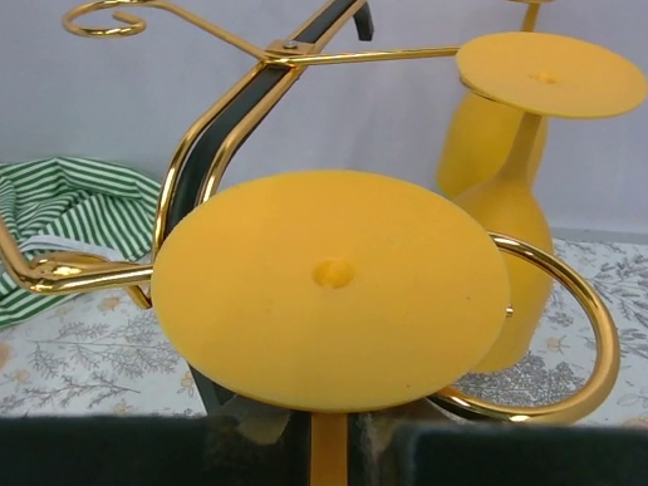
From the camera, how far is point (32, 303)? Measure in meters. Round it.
About 0.49 meters.

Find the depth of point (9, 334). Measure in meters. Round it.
0.47 meters.

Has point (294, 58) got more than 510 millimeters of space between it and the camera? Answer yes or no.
no

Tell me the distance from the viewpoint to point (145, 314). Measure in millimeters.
Close to 485 millimeters.

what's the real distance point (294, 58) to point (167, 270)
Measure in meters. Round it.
It comes to 0.15 meters.

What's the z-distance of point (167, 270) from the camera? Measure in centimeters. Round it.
It's roughly 10 centimeters from the lens.

